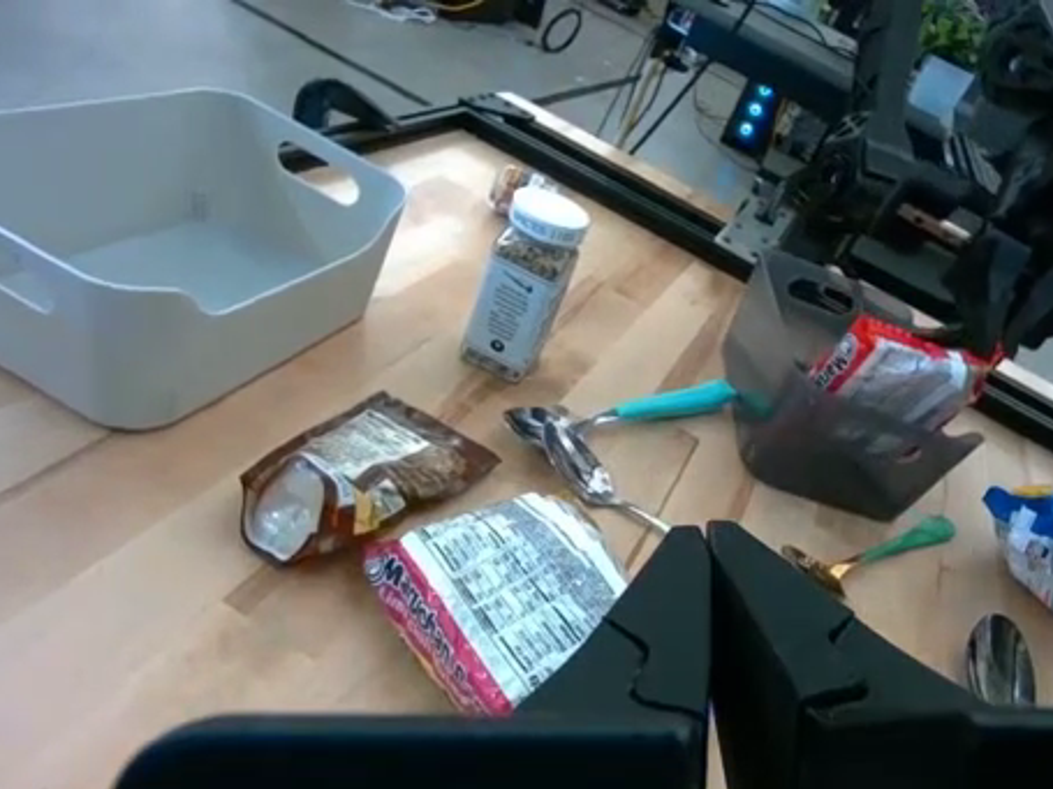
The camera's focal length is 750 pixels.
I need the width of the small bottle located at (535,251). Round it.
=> Approx. 5cm.
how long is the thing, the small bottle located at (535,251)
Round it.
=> Approx. 11cm.
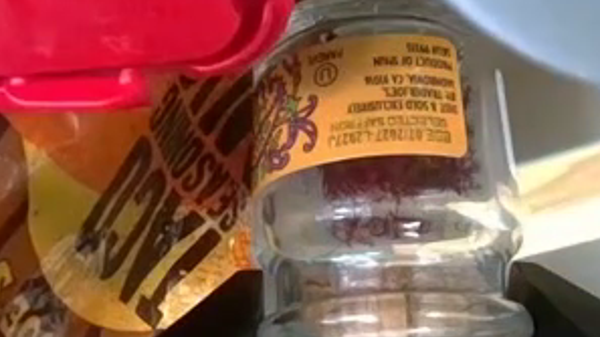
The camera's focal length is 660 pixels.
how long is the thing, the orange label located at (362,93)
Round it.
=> Approx. 3cm.
